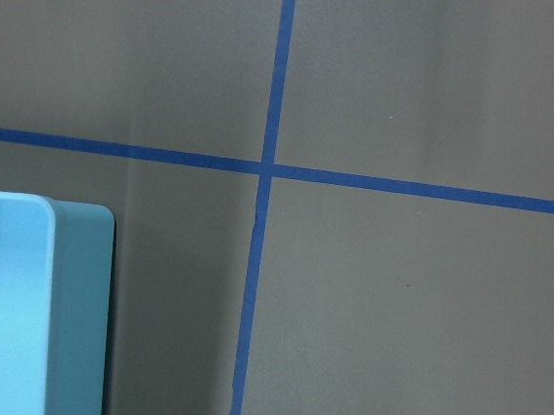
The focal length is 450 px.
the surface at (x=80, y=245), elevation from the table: 71 millimetres
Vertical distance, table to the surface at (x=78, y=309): 68 millimetres
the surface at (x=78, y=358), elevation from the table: 62 millimetres
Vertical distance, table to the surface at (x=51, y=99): 0 millimetres
